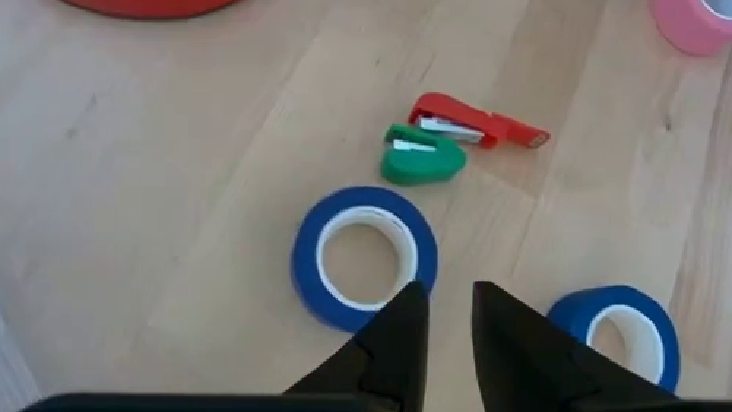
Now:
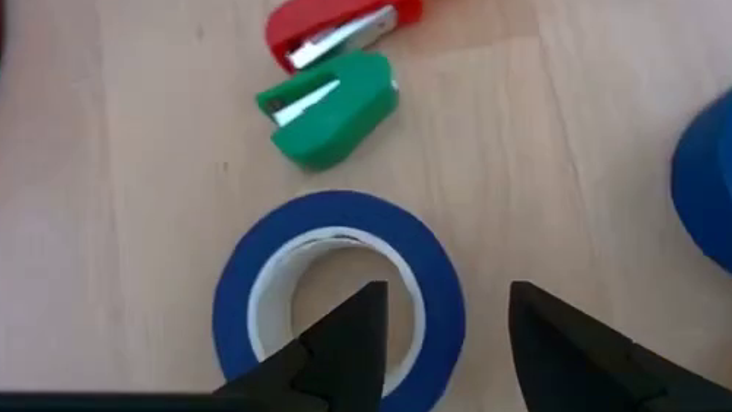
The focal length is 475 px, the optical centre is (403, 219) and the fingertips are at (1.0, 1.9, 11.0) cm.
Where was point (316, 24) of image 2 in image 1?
[445, 115]
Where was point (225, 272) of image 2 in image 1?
[321, 202]
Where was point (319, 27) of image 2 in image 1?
[445, 117]
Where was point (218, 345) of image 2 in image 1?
[296, 246]
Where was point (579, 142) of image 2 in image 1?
[523, 256]
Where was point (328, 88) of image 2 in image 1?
[428, 148]
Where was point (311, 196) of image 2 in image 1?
[391, 193]
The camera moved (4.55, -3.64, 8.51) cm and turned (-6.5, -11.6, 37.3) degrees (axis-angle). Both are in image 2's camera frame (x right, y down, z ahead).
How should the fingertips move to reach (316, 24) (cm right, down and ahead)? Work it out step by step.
Same point in image 1: (445, 115)
Lens distortion: small
With the camera's turn undone = (445, 115) rotated by (6.5, 11.6, -37.3) degrees = (446, 22)
Parallax in x = 446 - 316 = 130 px
Pixels from centre = 446 - 403 = 43 px
Depth = (focal length * move right - pixels from centre * move ahead) / parallax = (475 * 4.55 - 43 * 8.51) / 130 = (2161.25 - 365.93) / 130 = 1795.32 / 130 = 13.8 cm
Right of the camera = (x - centre x) * depth / focal length = (316 - 403) * 13.8 / 475 = -2.5 cm
Down from the camera = (y - centre y) * depth / focal length = (24 - 219) * 13.8 / 475 = -5.7 cm
From the fingertips = (right, down, depth) - fingertips = (-2.5, -5.7, 13.8) - (1.0, 1.9, 11.0) = (-3.5, -7.6, 2.8) cm
Would the fingertips close on that exact spot? no
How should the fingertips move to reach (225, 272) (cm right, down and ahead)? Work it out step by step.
Same point in image 1: (321, 202)
Lens distortion: small
With the camera's turn undone = (321, 202) rotated by (6.5, 11.6, -37.3) degrees = (401, 175)
Parallax in x = 401 - 225 = 176 px
Pixels from centre = 401 - 403 = -2 px
Depth = (focal length * move right - pixels from centre * move ahead) / parallax = (475 * 4.55 - (-2) * 8.51) / 176 = (2161.25 - (-17.02)) / 176 = 2178.27 / 176 = 12.4 cm
Right of the camera = (x - centre x) * depth / focal length = (225 - 403) * 12.4 / 475 = -4.6 cm
Down from the camera = (y - centre y) * depth / focal length = (272 - 219) * 12.4 / 475 = 1.4 cm
From the fingertips = (right, down, depth) - fingertips = (-4.6, 1.4, 12.4) - (1.0, 1.9, 11.0) = (-5.6, -0.5, 1.4) cm
Would the fingertips close on that exact spot? no
